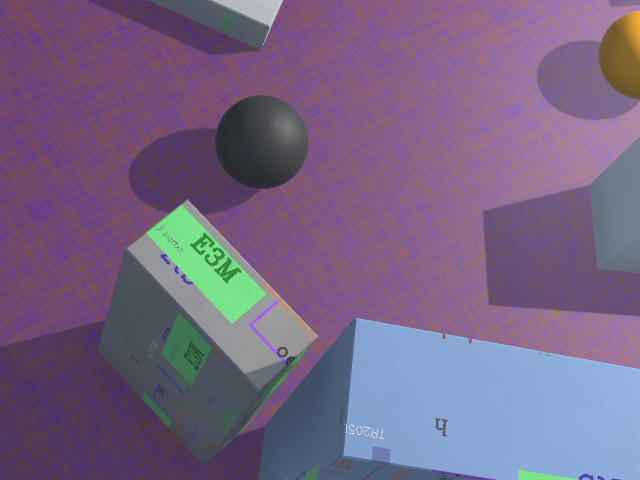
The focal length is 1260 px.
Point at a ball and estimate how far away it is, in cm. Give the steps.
Position in the image: (261, 142)
Endpoints: (215, 142), (308, 142)
Span in pixels = 308 − 215 = 93 px
Physical span ≈ 5.5 cm
Depth = focal length × physical span ÷ span in pixels = 1260 × 5.5 ÷ 93 = 74.5 cm
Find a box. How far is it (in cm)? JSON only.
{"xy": [199, 331], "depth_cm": 57.1}
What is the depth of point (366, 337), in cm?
54.4
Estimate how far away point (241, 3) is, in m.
0.793
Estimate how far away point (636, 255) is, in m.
0.795
